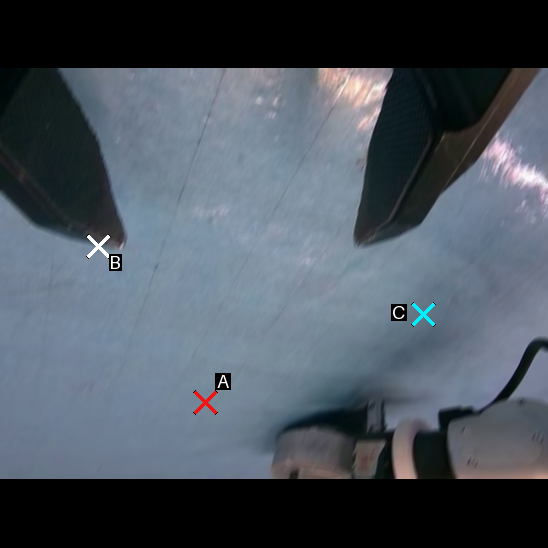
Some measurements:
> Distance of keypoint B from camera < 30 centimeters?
yes
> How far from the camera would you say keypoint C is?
22 centimeters
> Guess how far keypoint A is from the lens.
25 centimeters
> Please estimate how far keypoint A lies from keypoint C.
17 centimeters
